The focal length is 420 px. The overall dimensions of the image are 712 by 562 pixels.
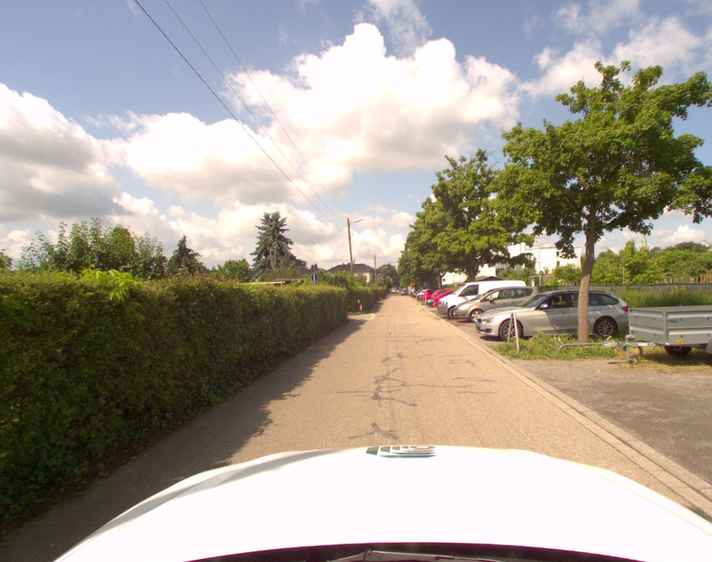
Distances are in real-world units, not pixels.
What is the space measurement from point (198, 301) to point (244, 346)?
2.06m

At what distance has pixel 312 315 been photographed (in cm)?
1287

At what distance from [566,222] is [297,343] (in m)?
8.59

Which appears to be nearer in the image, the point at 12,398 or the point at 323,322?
the point at 12,398

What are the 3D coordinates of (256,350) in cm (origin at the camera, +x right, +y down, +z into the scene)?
(-186, 133, 833)

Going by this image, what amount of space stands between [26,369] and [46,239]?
9.87 m

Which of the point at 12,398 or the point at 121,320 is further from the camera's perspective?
the point at 121,320

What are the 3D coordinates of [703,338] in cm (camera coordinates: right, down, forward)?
(629, 103, 704)

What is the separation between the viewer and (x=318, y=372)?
26.3 feet

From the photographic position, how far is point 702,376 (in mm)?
6410

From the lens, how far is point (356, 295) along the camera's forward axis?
94.1 ft

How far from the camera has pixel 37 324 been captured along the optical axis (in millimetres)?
3146

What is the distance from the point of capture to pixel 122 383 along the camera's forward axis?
13.8 ft

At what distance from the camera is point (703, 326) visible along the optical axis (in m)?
7.06

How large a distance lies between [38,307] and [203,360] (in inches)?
112

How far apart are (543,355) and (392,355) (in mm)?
3387

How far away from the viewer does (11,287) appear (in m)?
3.03

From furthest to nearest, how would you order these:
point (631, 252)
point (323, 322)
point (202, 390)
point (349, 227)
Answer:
point (349, 227) > point (631, 252) > point (323, 322) > point (202, 390)

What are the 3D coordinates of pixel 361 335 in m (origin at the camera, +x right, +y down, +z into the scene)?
(0.25, 1.86, 14.58)

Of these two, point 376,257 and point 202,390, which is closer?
point 202,390

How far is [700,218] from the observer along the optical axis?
8.79 meters

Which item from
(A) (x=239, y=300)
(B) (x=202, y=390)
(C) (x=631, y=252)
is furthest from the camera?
(C) (x=631, y=252)

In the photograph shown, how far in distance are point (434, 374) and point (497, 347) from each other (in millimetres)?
3478
